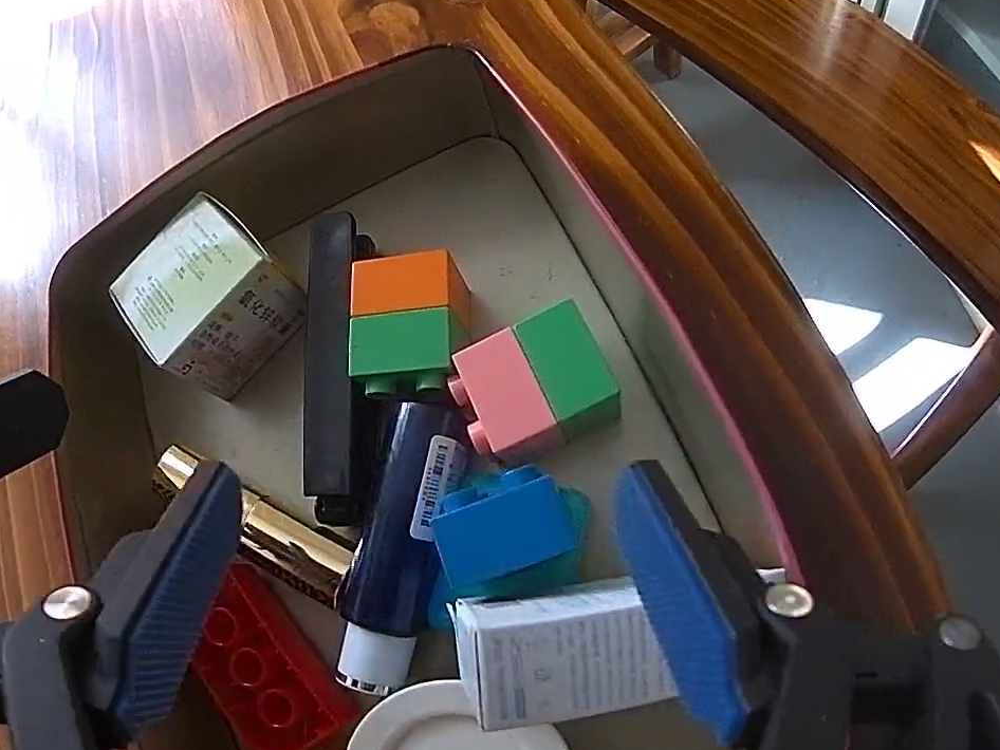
- est. distance the box at column 206, row 302 to the tube at column 388, row 584: 10.1 cm
- true width of the box at column 206, row 302: 5.9 cm
